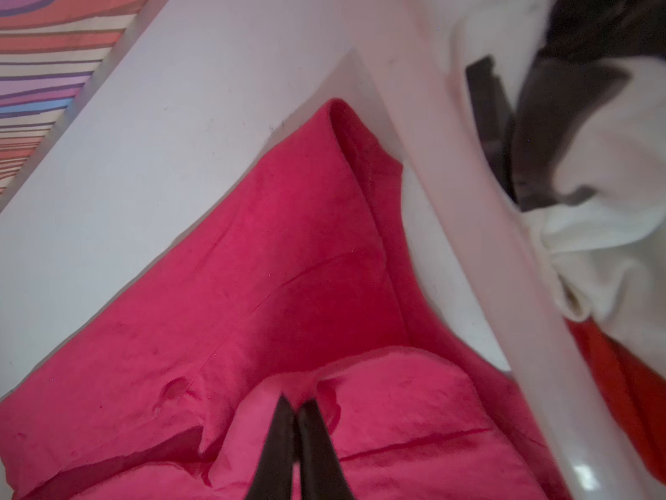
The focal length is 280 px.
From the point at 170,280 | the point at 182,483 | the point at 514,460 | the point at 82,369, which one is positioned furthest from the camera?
the point at 82,369

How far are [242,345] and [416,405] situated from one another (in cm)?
13.2

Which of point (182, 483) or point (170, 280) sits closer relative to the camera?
point (170, 280)

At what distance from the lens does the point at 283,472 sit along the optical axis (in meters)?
0.061

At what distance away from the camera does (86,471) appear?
31.1cm

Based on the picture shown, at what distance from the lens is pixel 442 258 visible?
0.177m

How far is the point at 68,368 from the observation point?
0.970 ft

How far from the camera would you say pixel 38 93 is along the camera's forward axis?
24.2 centimetres

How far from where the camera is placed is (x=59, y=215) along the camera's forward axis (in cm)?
27.7

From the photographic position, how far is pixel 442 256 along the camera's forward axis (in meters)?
0.176

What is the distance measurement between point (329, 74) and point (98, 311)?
1.045 feet

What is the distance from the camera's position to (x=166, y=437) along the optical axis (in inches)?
10.36

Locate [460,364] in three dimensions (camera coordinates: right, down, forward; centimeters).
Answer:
(7.5, 6.4, 18.0)

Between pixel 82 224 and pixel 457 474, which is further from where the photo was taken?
pixel 82 224

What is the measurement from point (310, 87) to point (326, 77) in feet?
0.040

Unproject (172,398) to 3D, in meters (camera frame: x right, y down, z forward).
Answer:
(-0.153, 0.132, 0.249)

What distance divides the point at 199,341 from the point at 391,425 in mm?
163
